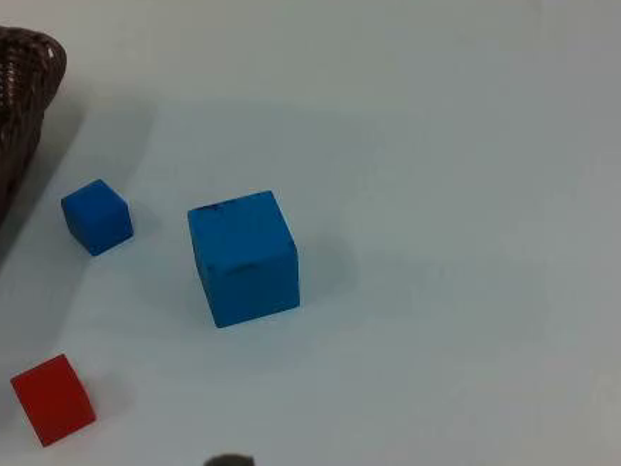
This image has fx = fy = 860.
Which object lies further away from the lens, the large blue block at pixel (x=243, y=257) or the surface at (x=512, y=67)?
The surface at (x=512, y=67) is more distant.
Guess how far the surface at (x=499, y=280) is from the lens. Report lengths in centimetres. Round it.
Around 50 centimetres.
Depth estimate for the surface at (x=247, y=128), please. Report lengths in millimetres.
I'd say 604 millimetres.
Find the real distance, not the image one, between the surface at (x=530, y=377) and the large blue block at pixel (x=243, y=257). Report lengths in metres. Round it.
Approximately 0.16 metres.
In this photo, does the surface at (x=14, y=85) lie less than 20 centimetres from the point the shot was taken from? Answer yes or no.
no
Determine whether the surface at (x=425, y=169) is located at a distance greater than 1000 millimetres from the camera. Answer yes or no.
no
